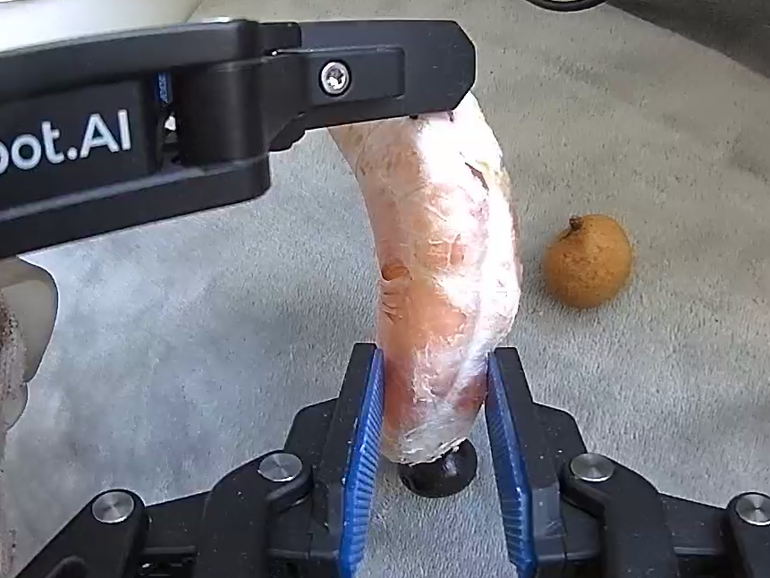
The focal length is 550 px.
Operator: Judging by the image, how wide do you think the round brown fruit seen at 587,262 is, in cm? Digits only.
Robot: 3.1
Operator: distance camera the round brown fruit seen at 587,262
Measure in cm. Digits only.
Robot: 16.0
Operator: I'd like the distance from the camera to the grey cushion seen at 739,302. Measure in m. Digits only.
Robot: 0.158
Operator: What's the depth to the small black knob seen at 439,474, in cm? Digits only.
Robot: 15.6
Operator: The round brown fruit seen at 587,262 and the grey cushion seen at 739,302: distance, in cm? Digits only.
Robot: 5.6
